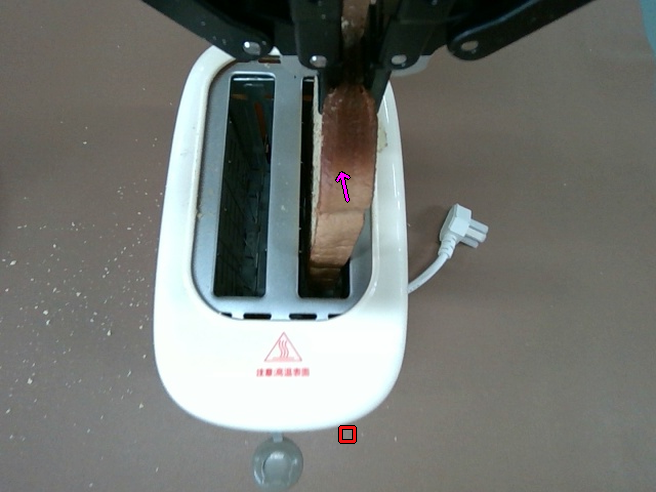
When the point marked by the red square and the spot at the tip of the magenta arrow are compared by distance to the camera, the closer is the spot at the tip of the magenta arrow.
